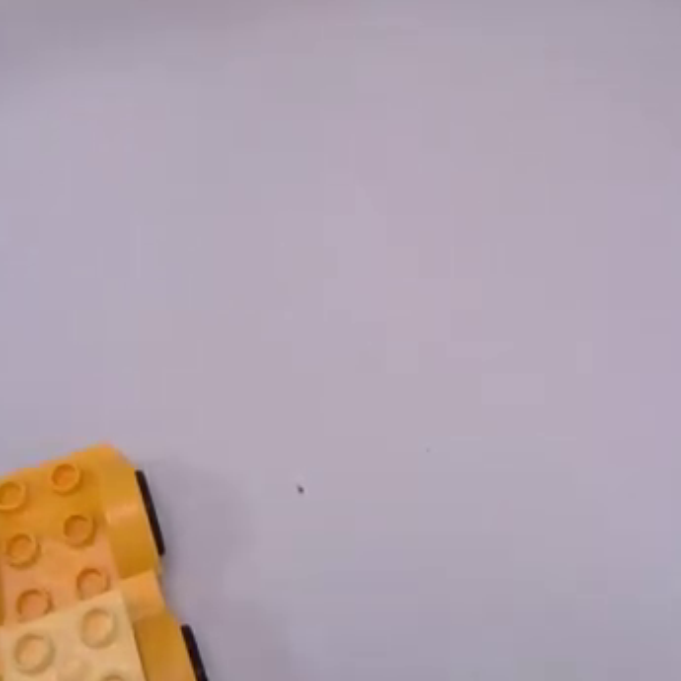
Identify whether the lighter yellow block at (74, 668) is left or right of the gripper in the image. Answer in JSON. Answer: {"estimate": "left"}
Tool tip moves 3.9 in along its heading. Still short of the lighter yellow block at (74, 668) afterwards? Answer in JSON. Answer: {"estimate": false}
